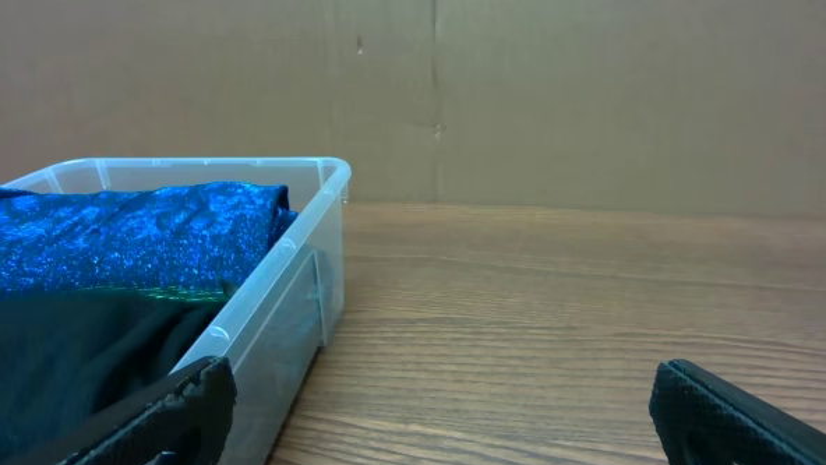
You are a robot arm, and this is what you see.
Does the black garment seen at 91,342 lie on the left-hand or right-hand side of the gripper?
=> left
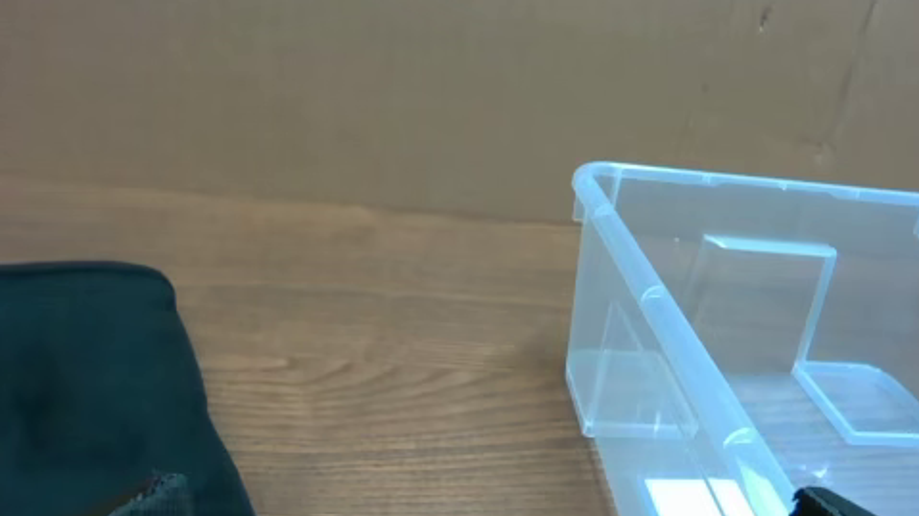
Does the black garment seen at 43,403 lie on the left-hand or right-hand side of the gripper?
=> left
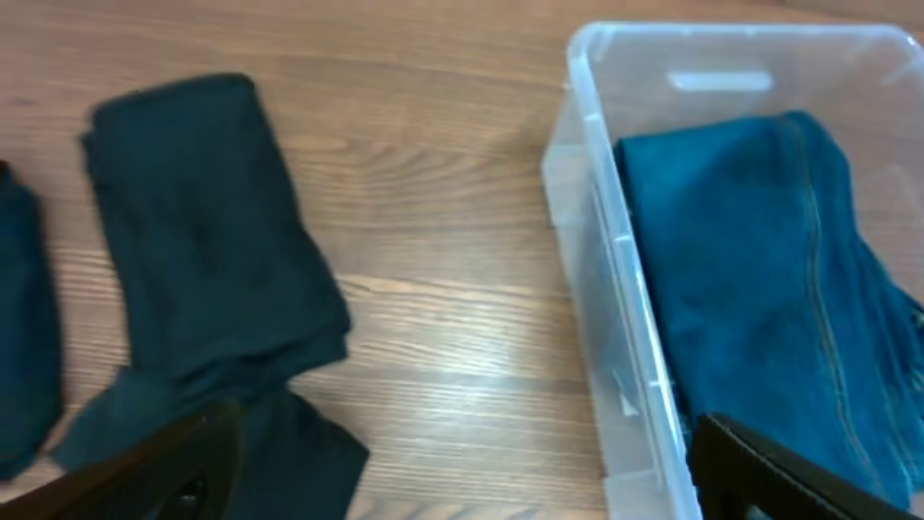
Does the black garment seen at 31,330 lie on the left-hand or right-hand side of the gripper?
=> left
